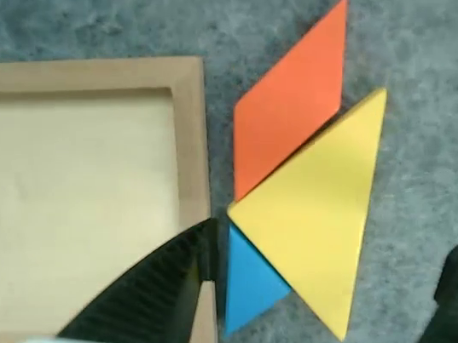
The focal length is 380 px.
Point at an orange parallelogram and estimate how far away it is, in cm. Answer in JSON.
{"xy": [288, 116], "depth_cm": 12.8}
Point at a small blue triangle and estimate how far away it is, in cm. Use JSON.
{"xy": [248, 282], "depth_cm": 14.3}
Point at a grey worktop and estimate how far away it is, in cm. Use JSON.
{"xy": [438, 82], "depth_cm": 13.0}
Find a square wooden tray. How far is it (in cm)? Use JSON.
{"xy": [190, 140], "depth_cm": 13.4}
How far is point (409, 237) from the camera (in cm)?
14.5
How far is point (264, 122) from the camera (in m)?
0.129
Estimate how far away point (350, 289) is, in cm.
14.2
